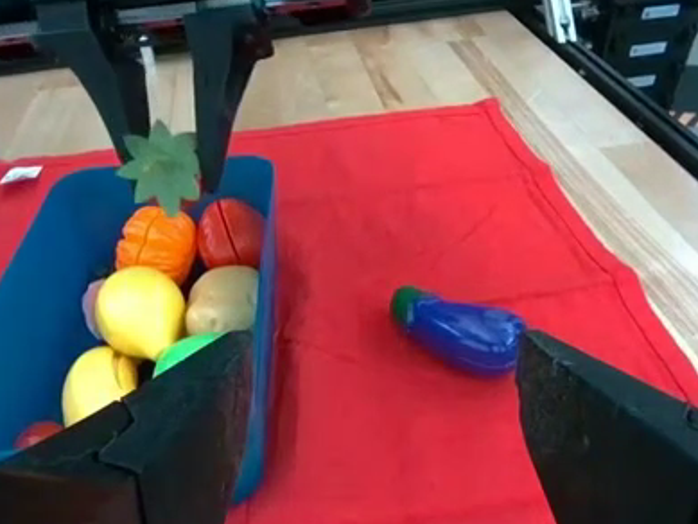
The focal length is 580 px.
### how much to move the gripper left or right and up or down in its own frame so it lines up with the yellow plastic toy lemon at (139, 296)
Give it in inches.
It's 4.2 inches to the left and 2.3 inches down.

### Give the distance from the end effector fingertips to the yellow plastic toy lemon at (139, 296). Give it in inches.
I'd put it at 8.0 inches.

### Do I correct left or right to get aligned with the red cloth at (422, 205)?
Right, that's it.

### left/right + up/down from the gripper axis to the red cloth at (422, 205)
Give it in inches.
Aligning the claw with the red cloth at (422, 205) in the gripper's frame takes 1.9 inches to the right and 1.8 inches down.

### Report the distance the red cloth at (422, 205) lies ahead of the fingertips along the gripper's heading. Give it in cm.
It's 28.7 centimeters.

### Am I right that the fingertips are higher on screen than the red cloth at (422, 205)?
No.

